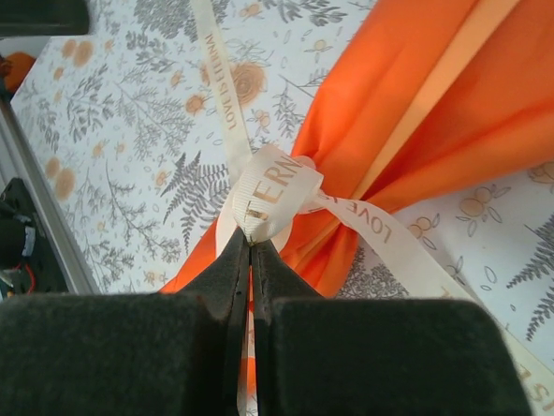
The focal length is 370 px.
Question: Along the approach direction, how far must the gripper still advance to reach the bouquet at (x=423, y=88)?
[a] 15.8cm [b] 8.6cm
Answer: [b]

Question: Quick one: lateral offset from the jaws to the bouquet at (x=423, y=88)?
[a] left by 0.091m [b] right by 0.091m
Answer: [b]

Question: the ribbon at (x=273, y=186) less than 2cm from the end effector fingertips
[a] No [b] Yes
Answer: [a]

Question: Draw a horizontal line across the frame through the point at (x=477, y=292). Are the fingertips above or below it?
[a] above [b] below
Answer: [a]

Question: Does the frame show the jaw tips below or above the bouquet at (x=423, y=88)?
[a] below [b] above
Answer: [a]

